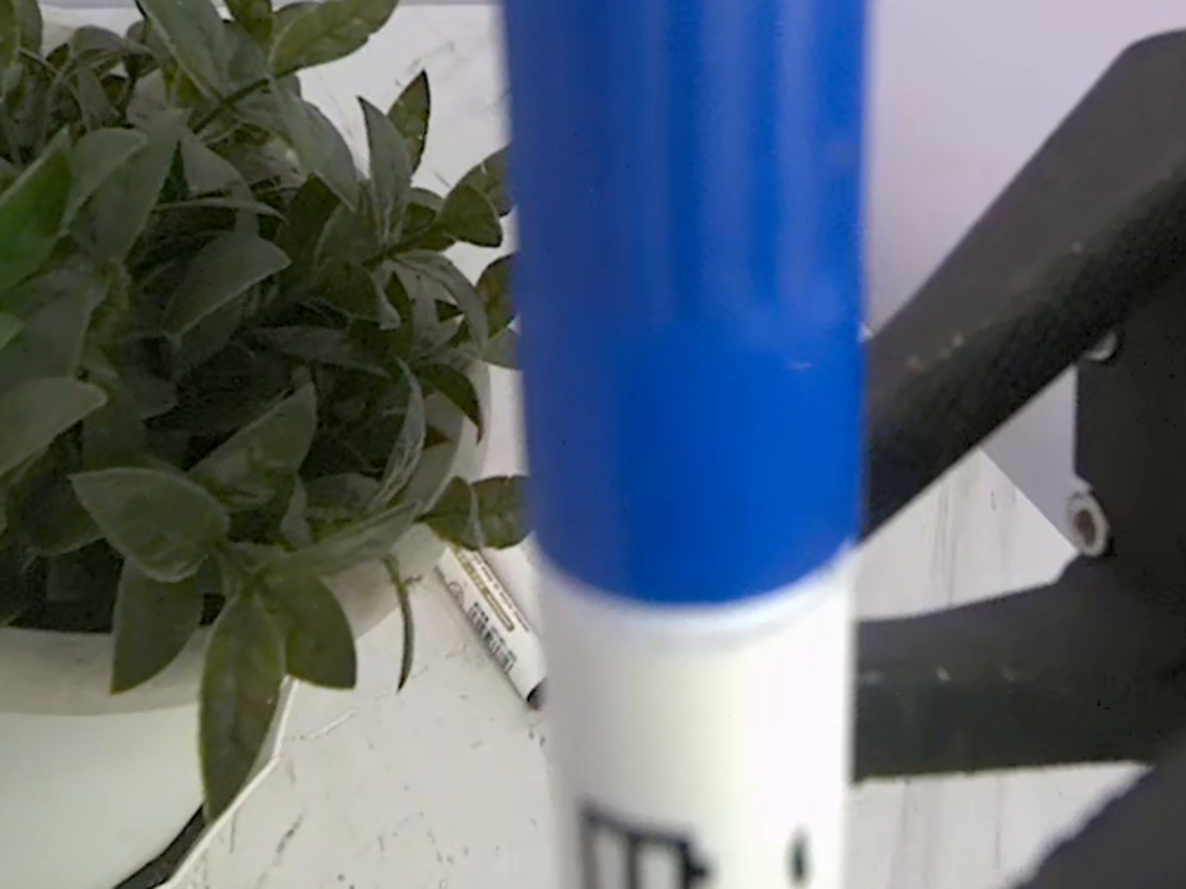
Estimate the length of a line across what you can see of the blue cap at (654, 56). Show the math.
True size ≈ 1.2 cm
Opposite edges: (508, 56), (864, 56)
Size in pixels = 864 - 508 = 356 px
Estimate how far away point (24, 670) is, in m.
0.181
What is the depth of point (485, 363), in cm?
26.0
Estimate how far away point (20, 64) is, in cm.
20.6
